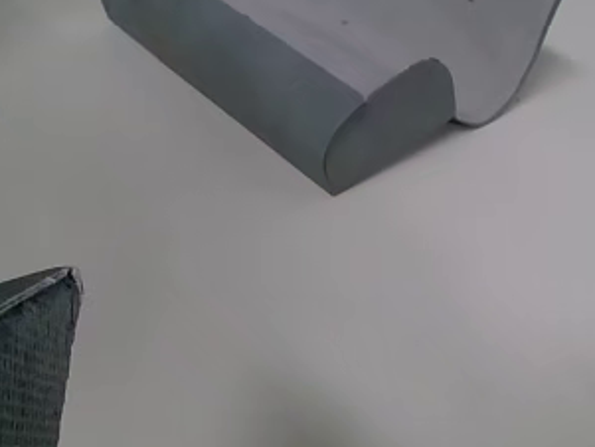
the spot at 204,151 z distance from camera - 28 cm.
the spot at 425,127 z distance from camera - 28 cm.
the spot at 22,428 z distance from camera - 8 cm.
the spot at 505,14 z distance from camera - 33 cm.
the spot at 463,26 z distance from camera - 34 cm.
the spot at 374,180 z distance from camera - 27 cm.
